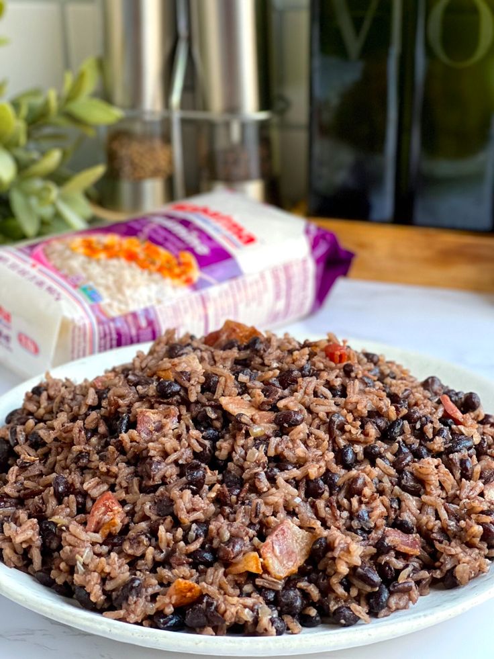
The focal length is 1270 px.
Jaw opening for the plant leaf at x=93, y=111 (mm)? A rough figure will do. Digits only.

21

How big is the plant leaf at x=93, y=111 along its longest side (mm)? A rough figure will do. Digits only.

46

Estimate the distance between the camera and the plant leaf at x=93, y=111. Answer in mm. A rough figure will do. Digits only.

998

